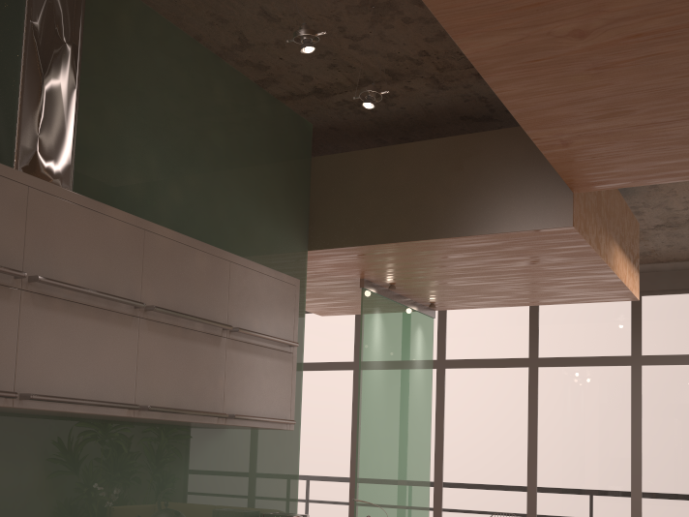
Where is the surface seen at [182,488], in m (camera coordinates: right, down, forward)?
(-0.76, 1.07, 3.89)

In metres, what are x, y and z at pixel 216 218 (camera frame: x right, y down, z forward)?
(-0.64, -0.20, 4.33)

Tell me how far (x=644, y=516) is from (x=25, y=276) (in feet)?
22.9

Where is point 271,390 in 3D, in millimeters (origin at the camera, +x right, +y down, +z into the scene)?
(-342, 614, 3938)

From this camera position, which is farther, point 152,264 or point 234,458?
point 234,458

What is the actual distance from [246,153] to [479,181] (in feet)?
4.14

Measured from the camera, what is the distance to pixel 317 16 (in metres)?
4.06

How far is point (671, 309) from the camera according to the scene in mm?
8309

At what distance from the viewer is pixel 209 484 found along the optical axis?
408 centimetres

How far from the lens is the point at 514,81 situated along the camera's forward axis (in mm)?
3222

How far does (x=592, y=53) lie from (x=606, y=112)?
52 cm

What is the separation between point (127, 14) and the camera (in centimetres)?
388

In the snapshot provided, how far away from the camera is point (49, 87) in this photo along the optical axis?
9.94ft

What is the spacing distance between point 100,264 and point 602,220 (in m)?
3.18

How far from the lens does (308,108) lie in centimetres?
508

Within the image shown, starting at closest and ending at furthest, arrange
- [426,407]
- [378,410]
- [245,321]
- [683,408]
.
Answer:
[245,321] < [378,410] < [426,407] < [683,408]

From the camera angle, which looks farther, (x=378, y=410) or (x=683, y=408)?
(x=683, y=408)

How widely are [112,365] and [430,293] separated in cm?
358

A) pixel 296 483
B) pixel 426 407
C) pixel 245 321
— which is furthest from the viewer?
pixel 426 407

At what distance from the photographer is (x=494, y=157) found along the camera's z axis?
4.71 meters

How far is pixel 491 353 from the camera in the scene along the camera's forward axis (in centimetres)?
904

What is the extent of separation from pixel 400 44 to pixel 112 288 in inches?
78.4

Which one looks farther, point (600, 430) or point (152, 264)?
point (600, 430)
